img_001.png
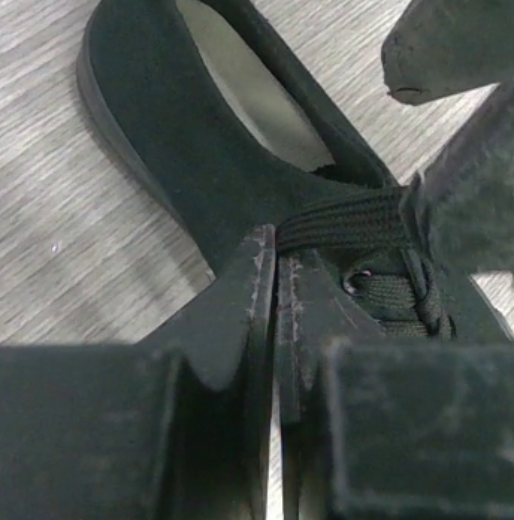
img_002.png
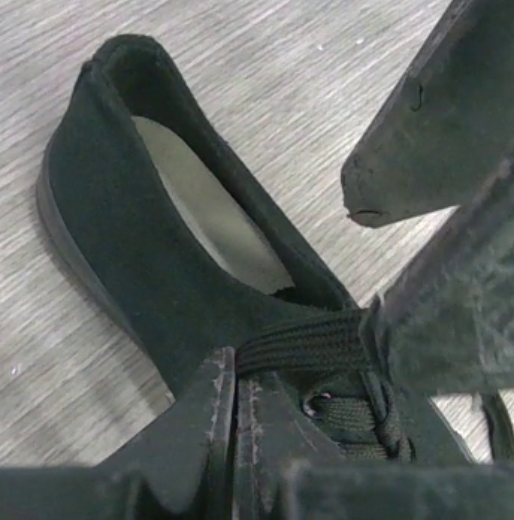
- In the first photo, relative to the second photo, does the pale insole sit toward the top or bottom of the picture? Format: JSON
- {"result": "top"}
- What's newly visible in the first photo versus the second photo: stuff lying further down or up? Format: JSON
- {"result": "down"}
